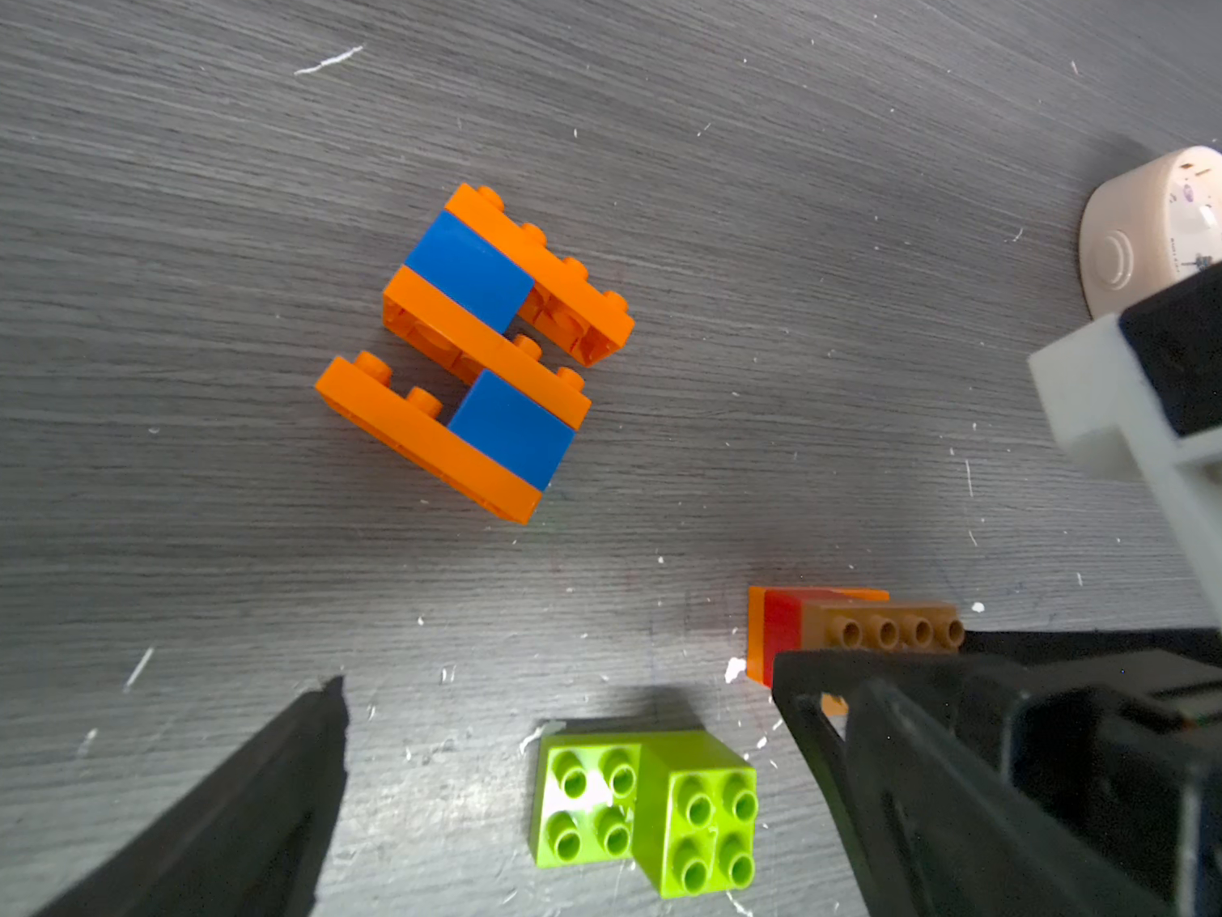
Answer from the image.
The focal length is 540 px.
[request] To find the clock in a copy of this photo rotated 180 degrees, should you look on the right or left?
[reply] Left.
[request] Drawing a vertical divider line midway between the green two-by-four brick @ <651, 796> and the clock, which side of it is the green two-by-four brick @ <651, 796> on, left or right?
[reply] Left.
[request] Is it false that the green two-by-four brick @ <651, 796> is closer to the camera than the clock?
[reply] No.
